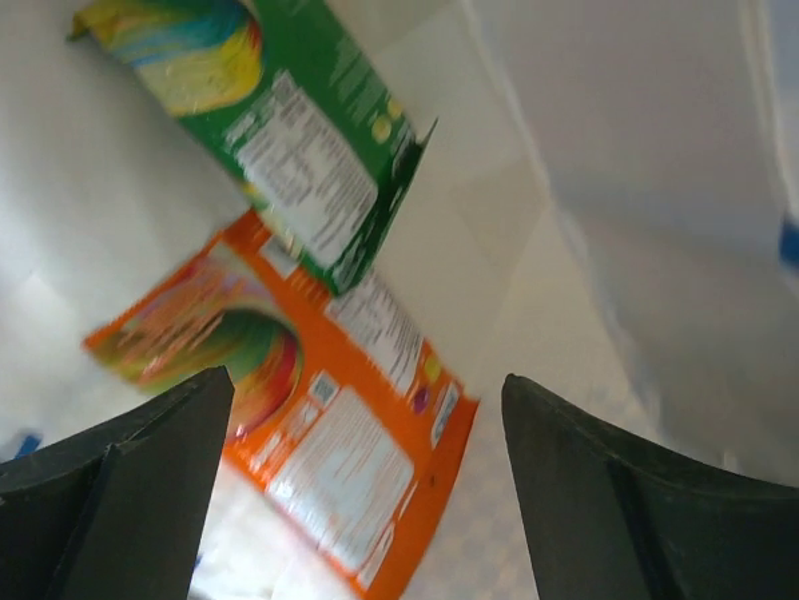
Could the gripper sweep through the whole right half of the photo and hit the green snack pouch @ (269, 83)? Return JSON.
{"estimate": "no"}
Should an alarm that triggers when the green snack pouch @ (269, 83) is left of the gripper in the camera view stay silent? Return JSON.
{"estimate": "no"}
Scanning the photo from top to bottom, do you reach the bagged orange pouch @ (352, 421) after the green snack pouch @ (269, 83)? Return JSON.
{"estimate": "yes"}
